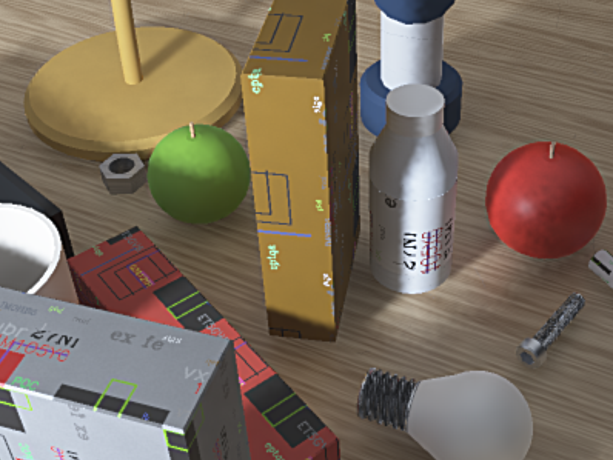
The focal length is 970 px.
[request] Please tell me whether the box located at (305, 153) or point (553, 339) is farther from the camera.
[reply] point (553, 339)
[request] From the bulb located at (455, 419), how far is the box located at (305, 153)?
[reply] about 13.8 cm
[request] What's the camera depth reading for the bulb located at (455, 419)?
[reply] about 43.8 cm
